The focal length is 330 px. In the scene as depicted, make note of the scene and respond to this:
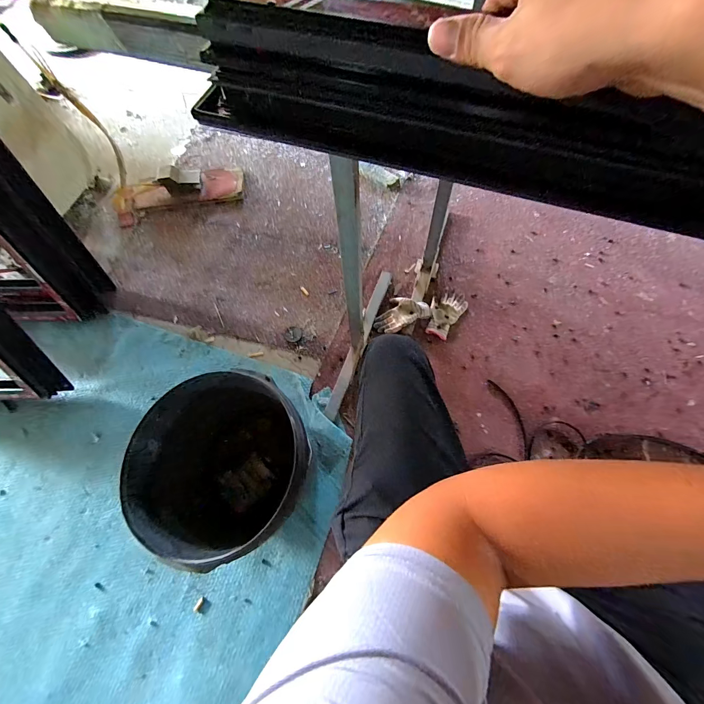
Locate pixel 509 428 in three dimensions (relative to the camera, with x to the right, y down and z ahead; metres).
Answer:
(0.498, 0.241, 1.050)

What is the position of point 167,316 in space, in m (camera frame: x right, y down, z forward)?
(-0.701, -0.133, 1.262)

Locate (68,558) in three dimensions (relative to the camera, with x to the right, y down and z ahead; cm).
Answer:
(-85.8, 62.4, 100.6)

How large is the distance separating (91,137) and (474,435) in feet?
7.393

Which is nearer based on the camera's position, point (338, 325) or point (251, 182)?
point (338, 325)

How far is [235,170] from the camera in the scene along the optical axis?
59.65 inches

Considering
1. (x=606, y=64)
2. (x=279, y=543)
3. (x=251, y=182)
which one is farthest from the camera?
(x=251, y=182)

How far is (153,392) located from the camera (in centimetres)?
117.1

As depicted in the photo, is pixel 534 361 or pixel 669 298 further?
pixel 669 298

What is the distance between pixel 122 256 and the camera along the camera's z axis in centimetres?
138.8

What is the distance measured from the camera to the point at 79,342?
1.184m

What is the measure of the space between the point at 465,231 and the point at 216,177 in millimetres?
1124

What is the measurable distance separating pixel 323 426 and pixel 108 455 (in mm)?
743

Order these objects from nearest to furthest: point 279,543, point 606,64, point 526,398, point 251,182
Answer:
point 606,64 < point 279,543 < point 526,398 < point 251,182

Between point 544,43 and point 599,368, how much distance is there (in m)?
1.211

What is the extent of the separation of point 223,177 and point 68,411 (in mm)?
1127

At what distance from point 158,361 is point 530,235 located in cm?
154.7

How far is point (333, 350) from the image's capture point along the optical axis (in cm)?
118.1

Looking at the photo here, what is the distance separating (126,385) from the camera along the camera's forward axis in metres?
1.182

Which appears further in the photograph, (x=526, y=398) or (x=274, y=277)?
(x=274, y=277)

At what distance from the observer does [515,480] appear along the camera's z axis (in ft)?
0.764

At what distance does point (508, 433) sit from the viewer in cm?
104.5

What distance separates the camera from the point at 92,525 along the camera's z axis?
1037 mm
